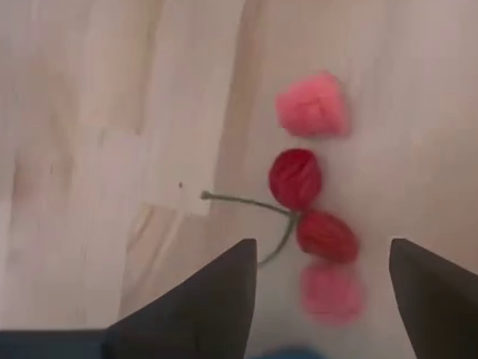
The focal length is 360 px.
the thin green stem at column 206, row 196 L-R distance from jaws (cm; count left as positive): 5.3
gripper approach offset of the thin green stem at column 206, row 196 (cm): 6.8
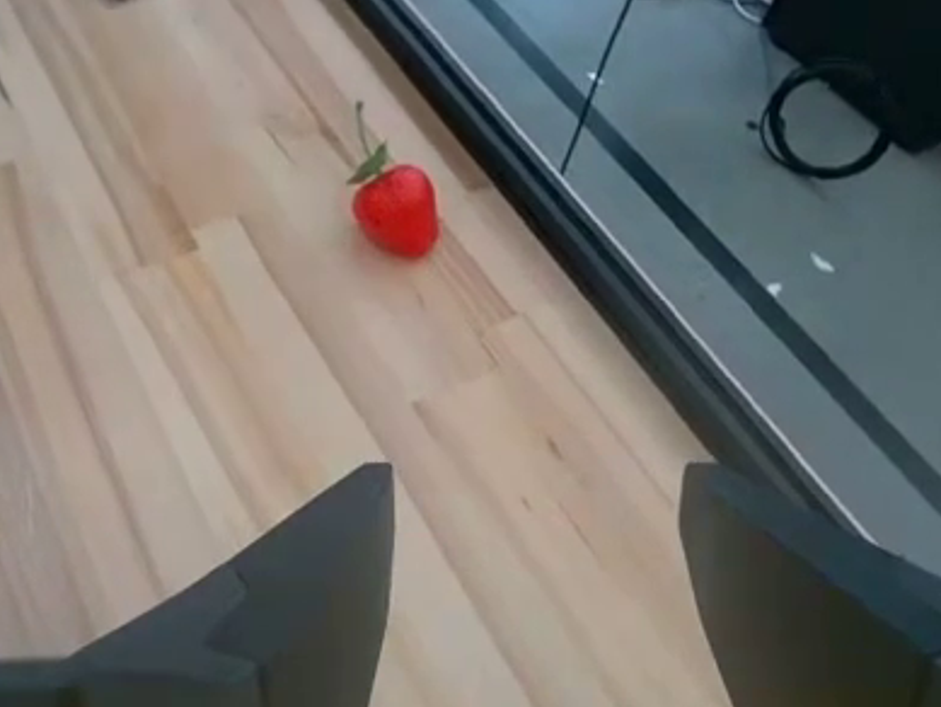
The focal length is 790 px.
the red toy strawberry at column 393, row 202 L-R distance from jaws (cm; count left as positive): 4.8
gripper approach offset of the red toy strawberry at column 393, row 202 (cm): 26.2
